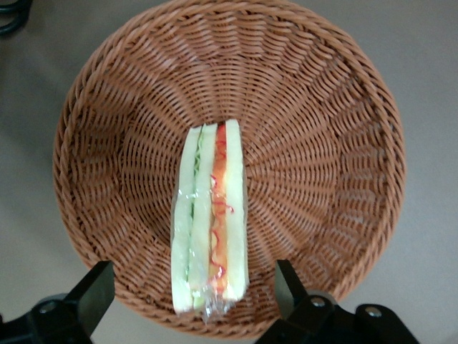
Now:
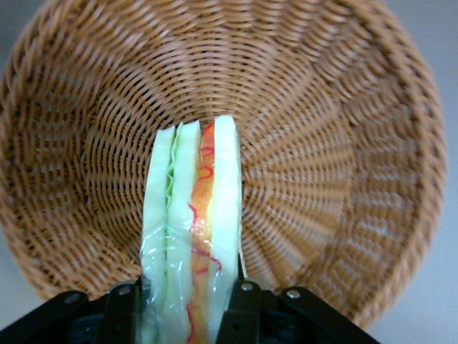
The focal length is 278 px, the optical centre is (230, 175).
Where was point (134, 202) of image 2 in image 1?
[161, 191]
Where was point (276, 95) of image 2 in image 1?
[279, 110]
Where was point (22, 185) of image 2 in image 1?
[77, 173]
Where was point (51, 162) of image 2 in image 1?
[98, 156]
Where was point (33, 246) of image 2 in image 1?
[81, 222]
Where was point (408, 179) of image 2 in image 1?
[379, 179]
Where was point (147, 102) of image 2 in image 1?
[176, 112]
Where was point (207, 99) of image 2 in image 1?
[225, 111]
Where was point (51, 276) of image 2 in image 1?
[94, 247]
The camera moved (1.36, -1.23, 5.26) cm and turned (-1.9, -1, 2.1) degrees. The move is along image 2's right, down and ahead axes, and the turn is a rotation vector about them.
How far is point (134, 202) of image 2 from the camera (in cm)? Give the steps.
Match in image 1: (161, 191)
Lens distortion: small
Corrected for the turn = (161, 191) rotated by (1.9, 1, -2.1) degrees = (167, 184)
Parallax in x = 167 - 134 = 33 px
Pixels from centre = 167 - 230 = -63 px
Depth = (focal length · move right - pixels from centre · move ahead) / parallax = (278 · 1.36 - (-63) · 5.26) / 33 = (378.08 - (-331.38)) / 33 = 709.46 / 33 = 21.5 cm
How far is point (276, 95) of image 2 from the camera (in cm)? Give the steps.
Match in image 1: (279, 110)
Lens distortion: small
Corrected for the turn = (279, 110) rotated by (1.9, 1, -2.1) degrees = (282, 98)
Parallax in x = 282 - 276 = 6 px, too small to triangulate
Depth by eye ≈ 20.3 cm
